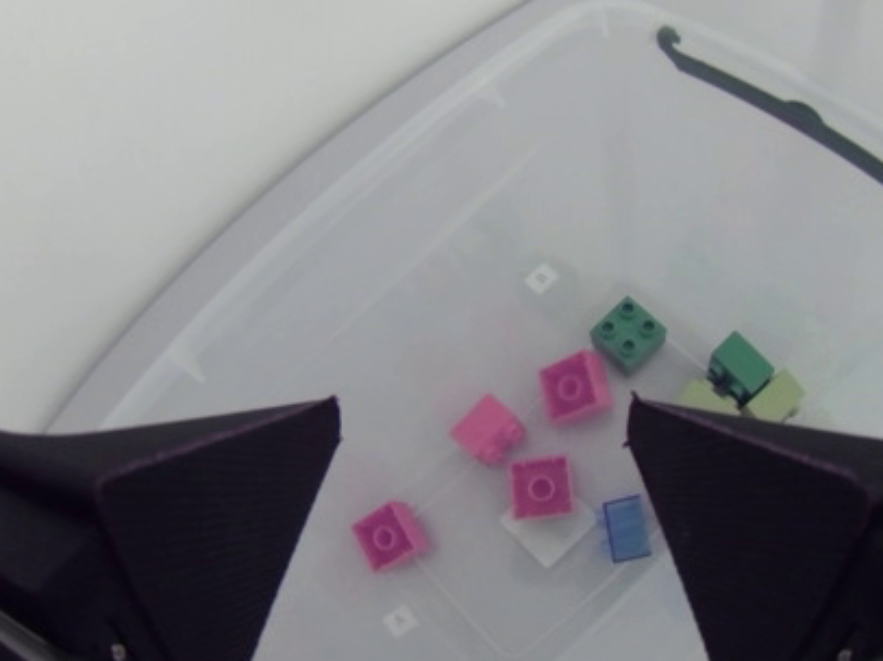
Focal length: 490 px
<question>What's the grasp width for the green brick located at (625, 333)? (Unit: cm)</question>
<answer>3.4 cm.</answer>
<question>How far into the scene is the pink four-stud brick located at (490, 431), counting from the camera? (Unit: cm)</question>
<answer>25.0 cm.</answer>
